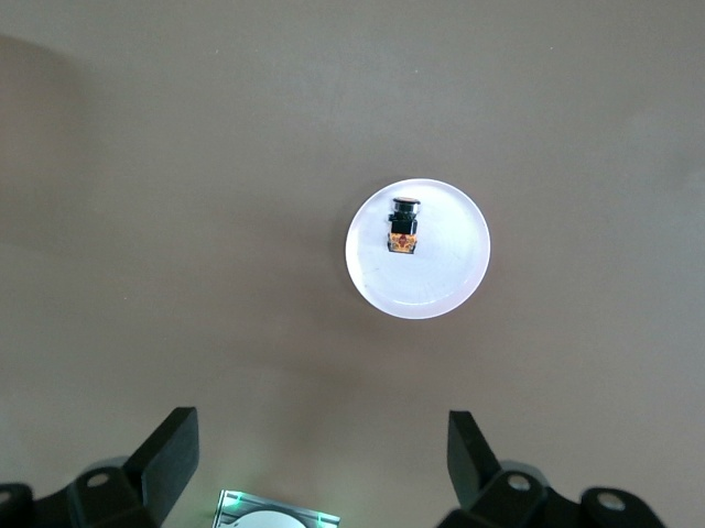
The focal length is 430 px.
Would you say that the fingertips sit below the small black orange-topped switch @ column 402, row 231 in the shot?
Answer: yes
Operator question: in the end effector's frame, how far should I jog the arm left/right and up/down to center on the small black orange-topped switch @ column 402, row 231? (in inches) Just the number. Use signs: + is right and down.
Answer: (2.9, -2.3)
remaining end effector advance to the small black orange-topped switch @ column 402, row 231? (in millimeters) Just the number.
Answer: 374
